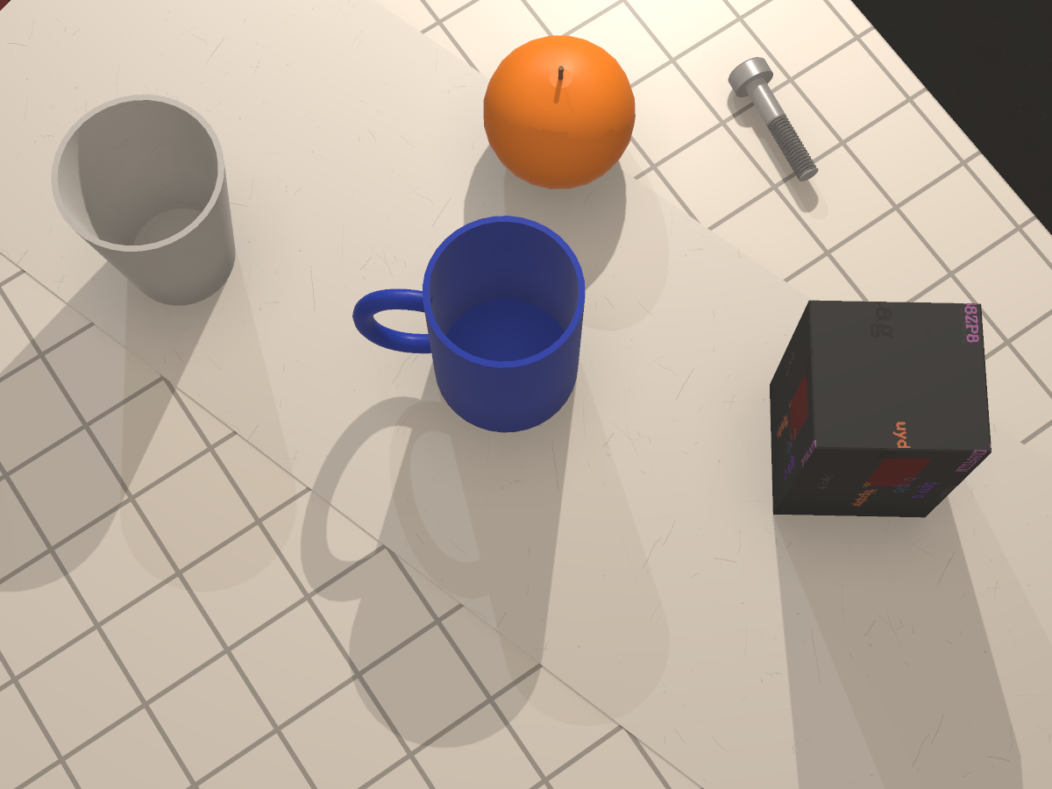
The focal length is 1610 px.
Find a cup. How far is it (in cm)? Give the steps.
Position in the image: (149, 195)
Edges: (79, 120), (234, 260)
Span in pixels = √((234 − 79)² + (260 − 120)²) = 209 px
Real span ≈ 10.9 cm
Distance from the camera = focal length × real span ÷ span in pixels = 1610 × 10.9 ÷ 209 = 84.0 cm
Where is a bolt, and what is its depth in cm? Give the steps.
Position in the image: (771, 113)
Edges: (742, 63), (810, 177)
Span in pixels = √((810 − 742)² + (177 − 63)²) = 133 px
Real span ≈ 7.3 cm
Distance from the camera = focal length × real span ÷ span in pixels = 1610 × 7.3 ÷ 133 = 88.4 cm
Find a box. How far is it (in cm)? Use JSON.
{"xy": [878, 408], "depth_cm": 69.9}
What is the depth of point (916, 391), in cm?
70.2
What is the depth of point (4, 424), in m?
0.82
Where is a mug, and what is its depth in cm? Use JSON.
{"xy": [494, 316], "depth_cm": 83.9}
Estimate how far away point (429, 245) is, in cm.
85.5
